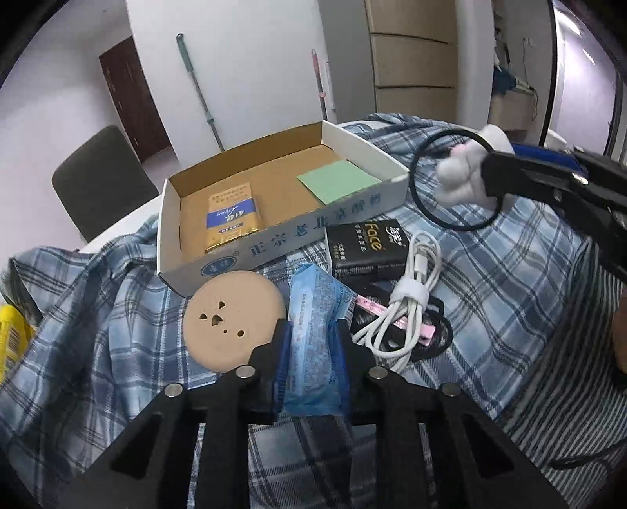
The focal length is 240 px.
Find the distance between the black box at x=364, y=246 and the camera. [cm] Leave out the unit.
17.5
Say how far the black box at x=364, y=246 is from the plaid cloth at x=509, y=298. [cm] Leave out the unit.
13.1
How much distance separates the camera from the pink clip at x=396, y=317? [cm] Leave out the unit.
13.5
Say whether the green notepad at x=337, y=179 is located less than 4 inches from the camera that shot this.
Nope
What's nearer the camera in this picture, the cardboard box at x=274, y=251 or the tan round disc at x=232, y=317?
tan round disc
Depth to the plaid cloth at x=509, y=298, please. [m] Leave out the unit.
0.146
